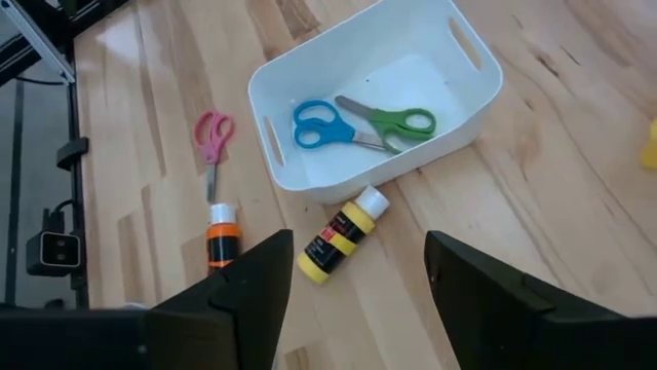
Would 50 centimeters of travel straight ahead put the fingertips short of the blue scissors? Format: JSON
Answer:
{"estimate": false}
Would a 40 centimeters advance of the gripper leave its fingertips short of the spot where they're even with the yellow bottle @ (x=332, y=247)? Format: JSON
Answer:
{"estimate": false}
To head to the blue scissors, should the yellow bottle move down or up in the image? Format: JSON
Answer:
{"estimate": "up"}
